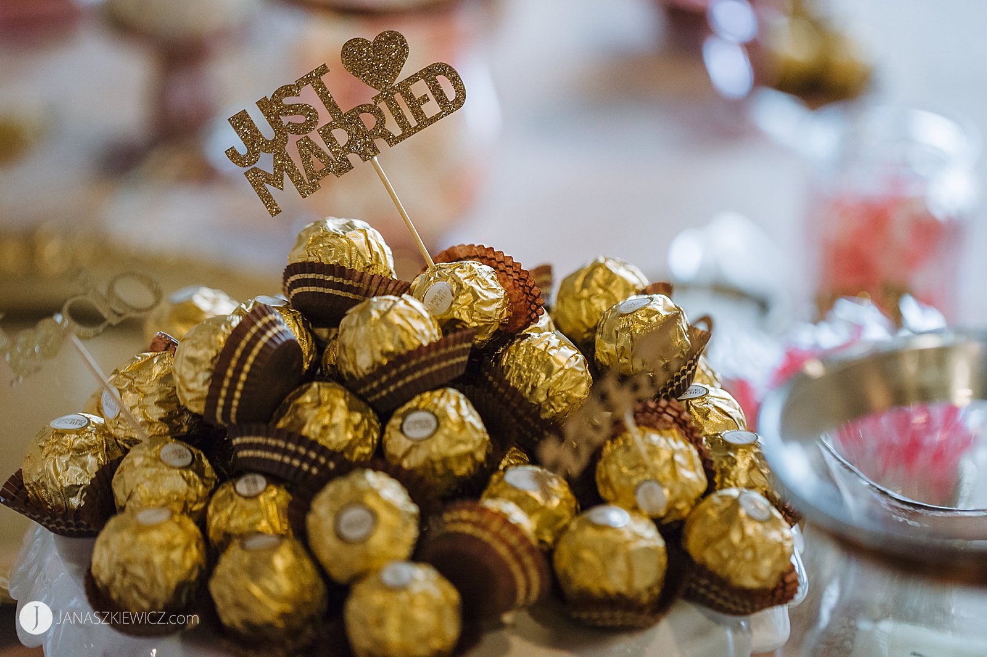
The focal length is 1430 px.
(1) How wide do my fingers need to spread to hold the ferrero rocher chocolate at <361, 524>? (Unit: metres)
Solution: 0.029
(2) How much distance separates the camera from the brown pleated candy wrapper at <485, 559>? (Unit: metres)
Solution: 0.371
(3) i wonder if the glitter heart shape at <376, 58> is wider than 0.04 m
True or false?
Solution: false
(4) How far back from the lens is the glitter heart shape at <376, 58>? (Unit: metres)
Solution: 0.436
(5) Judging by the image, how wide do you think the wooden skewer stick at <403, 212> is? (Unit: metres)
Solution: 0.002
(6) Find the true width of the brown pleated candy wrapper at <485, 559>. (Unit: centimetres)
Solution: 3.5
